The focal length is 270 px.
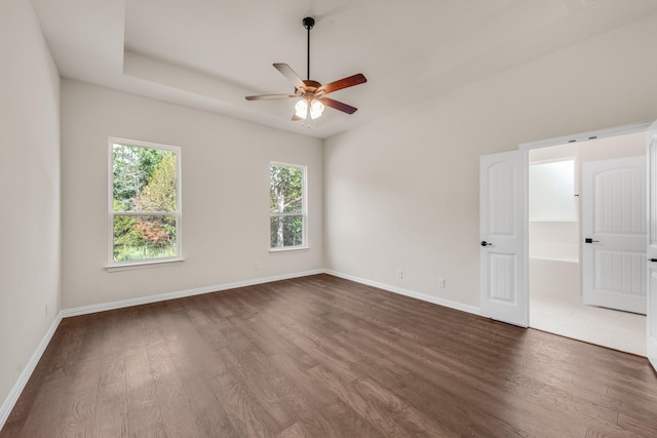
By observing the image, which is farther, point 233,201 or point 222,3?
point 233,201

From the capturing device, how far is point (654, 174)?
87.0 inches

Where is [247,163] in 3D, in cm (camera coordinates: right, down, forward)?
(-147, -101, 491)

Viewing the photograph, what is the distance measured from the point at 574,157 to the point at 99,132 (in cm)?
722

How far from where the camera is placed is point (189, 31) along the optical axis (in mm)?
2891

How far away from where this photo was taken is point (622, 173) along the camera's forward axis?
3.56 m

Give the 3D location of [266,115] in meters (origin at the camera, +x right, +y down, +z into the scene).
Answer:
(-1.05, -1.75, 4.54)

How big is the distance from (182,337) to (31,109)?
8.05 feet

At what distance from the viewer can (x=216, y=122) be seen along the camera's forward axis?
4531mm

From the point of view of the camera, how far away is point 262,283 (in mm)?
5043

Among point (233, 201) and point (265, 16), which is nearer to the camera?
point (265, 16)

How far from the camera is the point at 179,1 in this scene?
2486 millimetres

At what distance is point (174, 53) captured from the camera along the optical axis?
130 inches

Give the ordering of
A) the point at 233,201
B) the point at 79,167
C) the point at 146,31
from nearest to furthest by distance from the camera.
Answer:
the point at 146,31 → the point at 79,167 → the point at 233,201

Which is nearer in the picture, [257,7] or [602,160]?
[257,7]

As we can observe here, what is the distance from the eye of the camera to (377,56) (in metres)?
3.39

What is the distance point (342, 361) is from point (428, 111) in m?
3.59

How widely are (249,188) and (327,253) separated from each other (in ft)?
7.29

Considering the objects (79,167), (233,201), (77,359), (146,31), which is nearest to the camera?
(77,359)

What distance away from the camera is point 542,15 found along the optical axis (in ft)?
8.19

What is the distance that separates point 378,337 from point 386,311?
0.83 meters

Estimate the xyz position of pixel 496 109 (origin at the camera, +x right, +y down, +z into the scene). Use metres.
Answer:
(2.09, -1.37, 3.34)

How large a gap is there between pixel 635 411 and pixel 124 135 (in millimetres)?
5786
